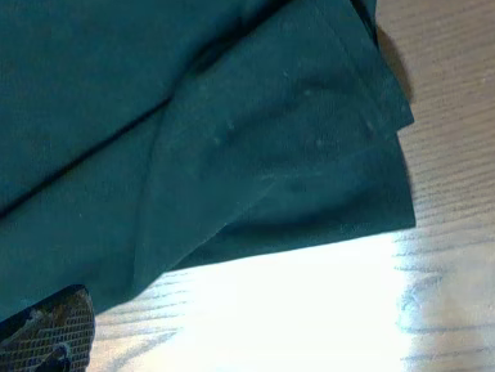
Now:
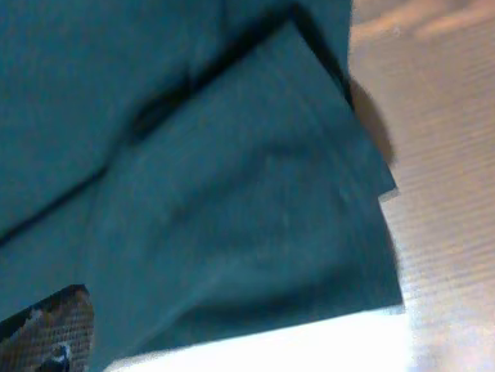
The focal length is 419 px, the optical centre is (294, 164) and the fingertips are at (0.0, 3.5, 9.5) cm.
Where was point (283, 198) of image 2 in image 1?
[318, 126]
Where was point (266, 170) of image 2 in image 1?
[305, 100]
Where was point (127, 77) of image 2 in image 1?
[190, 19]
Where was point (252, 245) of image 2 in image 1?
[290, 165]
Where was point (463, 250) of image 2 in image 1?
[469, 182]
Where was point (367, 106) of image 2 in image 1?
[391, 51]
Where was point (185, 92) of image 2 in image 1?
[238, 32]
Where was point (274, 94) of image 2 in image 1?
[315, 36]
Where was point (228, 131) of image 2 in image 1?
[274, 67]
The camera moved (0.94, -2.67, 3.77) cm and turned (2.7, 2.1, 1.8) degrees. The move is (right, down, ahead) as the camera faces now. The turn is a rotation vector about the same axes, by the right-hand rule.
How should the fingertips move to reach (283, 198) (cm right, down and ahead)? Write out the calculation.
In image 1: (318, 126)
Lens distortion: small
Without the rotation = (318, 126) rotated by (-2.7, -2.1, -1.8) degrees = (302, 145)
Disparity in y = 145 - 198 = -53 px
Pixels from centre = 145 - 164 = -19 px
Depth = (focal length × move down - pixels from centre × move ahead) / disparity = (419 × (-2.67) - (-19) × 3.77) / (-53) = (-1118.73 - (-71.63)) / (-53) = -1047.1 / (-53) = 19.8 cm
Right of the camera = (x - centre x) × depth / focal length = (283 - 294) × 19.8 / 419 = -0.5 cm
Down from the camera = (y - centre y) × depth / focal length = (198 - 164) × 19.8 / 419 = 1.6 cm
From the fingertips = (right, down, depth) - fingertips = (-0.5, 1.6, 19.8) - (0.0, 3.5, 9.5) = (-0.5, -1.9, 10.3) cm
Between the fingers? no
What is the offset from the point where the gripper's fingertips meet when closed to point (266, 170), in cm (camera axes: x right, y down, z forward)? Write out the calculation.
In image 1: (305, 100)
Lens distortion: small
Without the rotation = (305, 100) rotated by (-2.7, -2.1, -1.8) degrees = (288, 120)
Disparity in y = 120 - 170 = -50 px
Pixels from centre = 120 - 164 = -44 px
Depth = (focal length × move down - pixels from centre × move ahead) / disparity = (419 × (-2.67) - (-44) × 3.77) / (-50) = (-1118.73 - (-165.88)) / (-50) = -952.85 / (-50) = 19.1 cm
Right of the camera = (x - centre x) × depth / focal length = (266 - 294) × 19.1 / 419 = -1.3 cm
Down from the camera = (y - centre y) × depth / focal length = (170 - 164) × 19.1 / 419 = 0.3 cm
From the fingertips = (right, down, depth) - fingertips = (-1.3, 0.3, 19.1) - (0.0, 3.5, 9.5) = (-1.3, -3.2, 9.6) cm
Between the fingers? no
